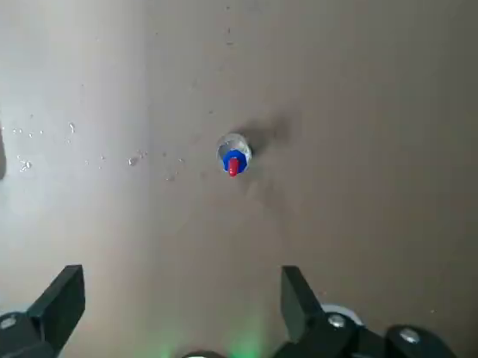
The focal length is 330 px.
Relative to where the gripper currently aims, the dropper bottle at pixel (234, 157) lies 0.05 m right and 0.01 m up.
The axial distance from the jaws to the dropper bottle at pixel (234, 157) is 0.33 m.
